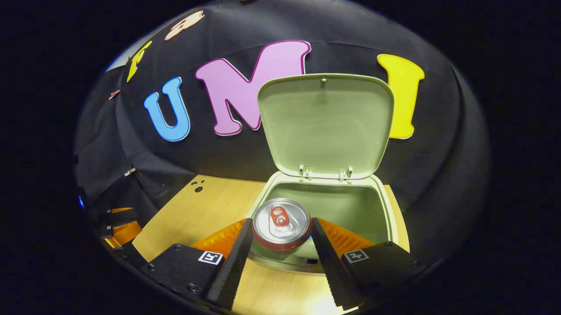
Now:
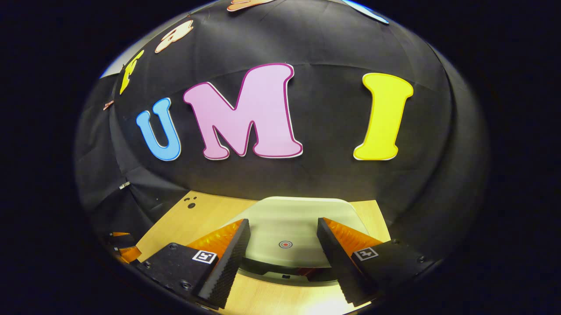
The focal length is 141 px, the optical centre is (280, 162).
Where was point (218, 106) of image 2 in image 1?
[232, 80]
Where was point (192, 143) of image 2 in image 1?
[202, 120]
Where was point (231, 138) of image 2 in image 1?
[244, 111]
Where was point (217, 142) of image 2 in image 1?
[229, 116]
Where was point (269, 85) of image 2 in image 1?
[286, 59]
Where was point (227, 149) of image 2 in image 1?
[240, 123]
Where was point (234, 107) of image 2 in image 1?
[249, 80]
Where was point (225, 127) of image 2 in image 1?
[238, 100]
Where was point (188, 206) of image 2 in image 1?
[195, 190]
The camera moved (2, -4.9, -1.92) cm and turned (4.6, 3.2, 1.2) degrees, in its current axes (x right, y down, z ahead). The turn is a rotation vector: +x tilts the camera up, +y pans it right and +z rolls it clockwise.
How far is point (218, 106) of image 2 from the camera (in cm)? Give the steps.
In image 1: (232, 80)
Lens distortion: too large to triangulate
Estimated depth ≈ 34.4 cm
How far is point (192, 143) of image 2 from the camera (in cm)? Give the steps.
In image 1: (202, 120)
Lens distortion: too large to triangulate
Estimated depth ≈ 44.7 cm
